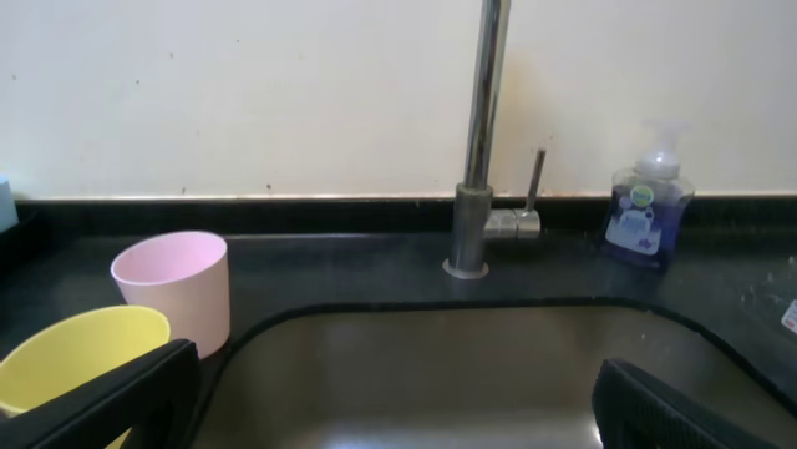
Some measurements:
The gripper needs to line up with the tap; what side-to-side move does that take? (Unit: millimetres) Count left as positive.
-54
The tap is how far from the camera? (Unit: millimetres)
368
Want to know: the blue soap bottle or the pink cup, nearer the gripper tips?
pink cup
